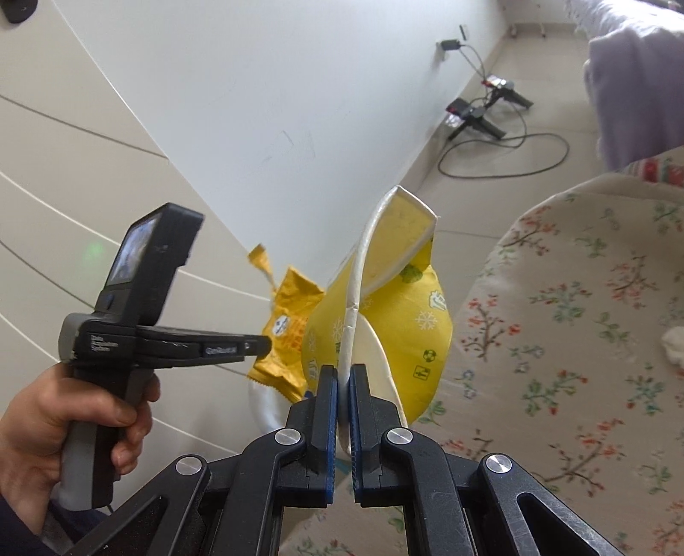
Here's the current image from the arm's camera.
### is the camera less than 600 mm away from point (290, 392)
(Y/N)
Y

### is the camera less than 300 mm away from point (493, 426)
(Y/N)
Y

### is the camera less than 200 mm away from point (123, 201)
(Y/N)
N

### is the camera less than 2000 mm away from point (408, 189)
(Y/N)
Y

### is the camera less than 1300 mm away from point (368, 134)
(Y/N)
Y

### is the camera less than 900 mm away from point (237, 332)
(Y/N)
Y

